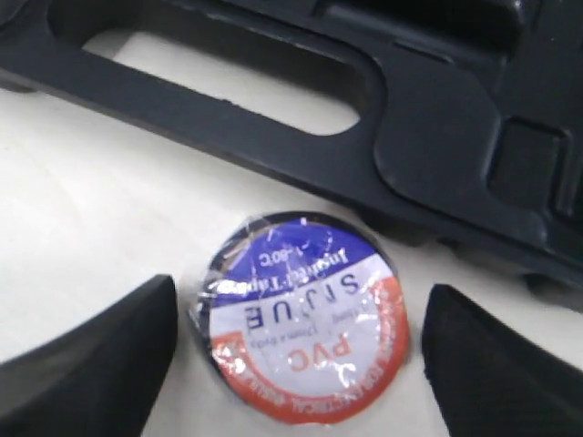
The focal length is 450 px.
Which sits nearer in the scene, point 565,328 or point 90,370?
point 90,370

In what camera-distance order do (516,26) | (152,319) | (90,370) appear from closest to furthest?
(90,370), (152,319), (516,26)

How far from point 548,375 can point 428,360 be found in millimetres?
43

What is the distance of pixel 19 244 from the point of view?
0.14 metres

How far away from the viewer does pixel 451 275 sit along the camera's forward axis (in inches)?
5.31

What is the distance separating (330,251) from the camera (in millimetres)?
119

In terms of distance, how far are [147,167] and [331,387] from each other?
88 millimetres

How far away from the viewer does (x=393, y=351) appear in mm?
112

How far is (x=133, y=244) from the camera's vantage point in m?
0.14

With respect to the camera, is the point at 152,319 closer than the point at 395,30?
Yes

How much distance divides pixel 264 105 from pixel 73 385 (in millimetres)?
106

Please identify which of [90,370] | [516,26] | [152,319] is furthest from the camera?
[516,26]

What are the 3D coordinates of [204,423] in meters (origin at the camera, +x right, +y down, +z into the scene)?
(-0.023, 0.060, 0.122)

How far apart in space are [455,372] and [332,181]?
0.05 m

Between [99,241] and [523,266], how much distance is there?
118mm

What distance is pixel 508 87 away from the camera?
0.14 meters

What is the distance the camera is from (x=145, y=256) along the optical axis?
0.14 meters

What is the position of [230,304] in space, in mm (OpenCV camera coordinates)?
(-16, 26, 114)

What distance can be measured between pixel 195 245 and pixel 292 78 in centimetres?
6.4

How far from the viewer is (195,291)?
0.13 m

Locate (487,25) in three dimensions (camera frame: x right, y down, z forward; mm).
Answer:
(62, -56, 144)

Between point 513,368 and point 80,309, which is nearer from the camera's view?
point 513,368

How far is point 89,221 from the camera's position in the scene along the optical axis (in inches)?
5.52
